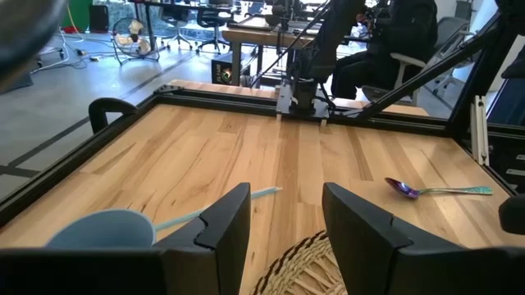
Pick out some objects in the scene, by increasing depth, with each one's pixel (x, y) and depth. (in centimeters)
1. light blue cup: [113, 228], 23.3 cm
2. woven wicker basket: [310, 267], 31.3 cm
3. light blue stick: [257, 194], 41.5 cm
4. shiny metal spoon: [403, 188], 43.9 cm
5. wooden desk: [175, 161], 47.6 cm
6. wooden desk: [236, 37], 182.2 cm
7. black computer box: [221, 65], 256.0 cm
8. electric fan: [128, 36], 412.2 cm
9. black office chair: [206, 19], 419.9 cm
10. gray office chair: [177, 17], 424.5 cm
11. black computer box: [98, 14], 442.8 cm

